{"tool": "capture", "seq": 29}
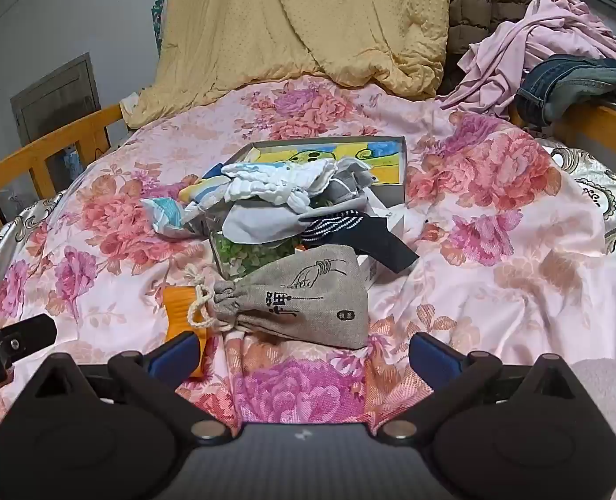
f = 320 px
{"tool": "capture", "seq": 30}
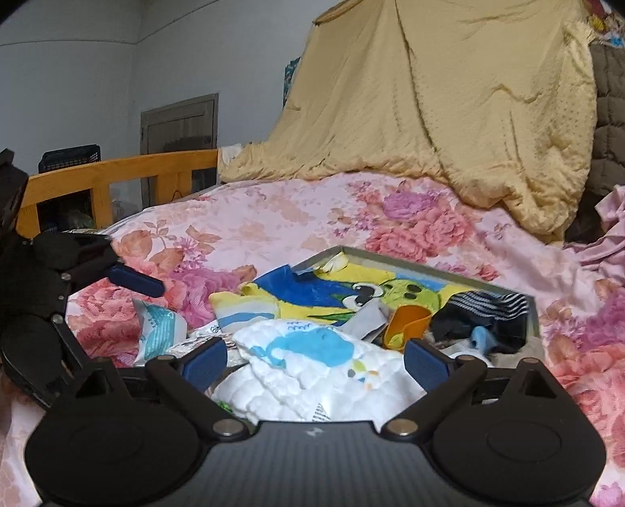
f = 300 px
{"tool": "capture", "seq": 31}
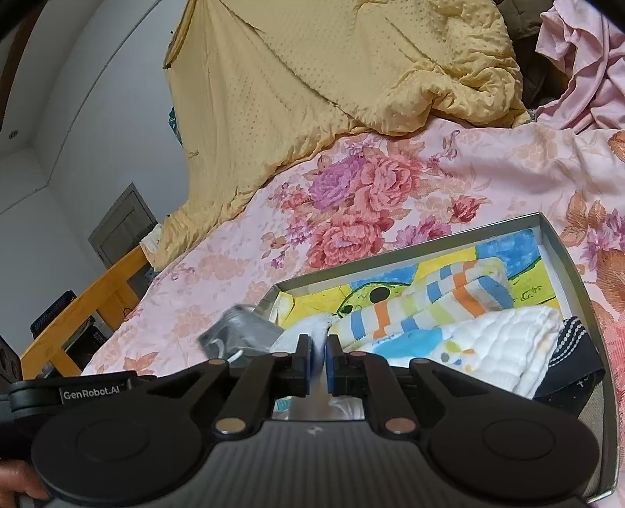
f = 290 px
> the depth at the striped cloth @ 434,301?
18.6 centimeters
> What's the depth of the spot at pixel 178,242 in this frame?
70.1 centimeters
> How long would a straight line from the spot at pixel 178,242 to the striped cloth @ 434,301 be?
68.5 centimeters
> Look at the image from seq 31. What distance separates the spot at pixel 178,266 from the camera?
55.9 centimeters
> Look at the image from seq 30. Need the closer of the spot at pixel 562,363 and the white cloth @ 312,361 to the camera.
the white cloth @ 312,361
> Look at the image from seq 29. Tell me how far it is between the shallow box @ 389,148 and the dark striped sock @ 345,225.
37.6 centimeters
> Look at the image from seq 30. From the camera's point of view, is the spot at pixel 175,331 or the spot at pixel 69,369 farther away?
the spot at pixel 175,331
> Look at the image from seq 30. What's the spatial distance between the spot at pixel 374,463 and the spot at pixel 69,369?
16.4 centimeters
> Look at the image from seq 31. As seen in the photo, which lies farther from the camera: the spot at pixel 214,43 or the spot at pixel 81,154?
the spot at pixel 81,154
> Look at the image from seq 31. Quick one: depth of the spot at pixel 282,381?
9.1 centimeters
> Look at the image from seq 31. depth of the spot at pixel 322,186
54.9 centimeters
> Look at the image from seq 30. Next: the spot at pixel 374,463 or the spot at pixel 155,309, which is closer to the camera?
the spot at pixel 374,463
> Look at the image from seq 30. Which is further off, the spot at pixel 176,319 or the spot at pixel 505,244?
the spot at pixel 505,244
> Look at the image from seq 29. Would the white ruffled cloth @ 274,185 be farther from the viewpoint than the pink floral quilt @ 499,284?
yes
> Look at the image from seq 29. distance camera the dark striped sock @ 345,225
33.0 centimeters
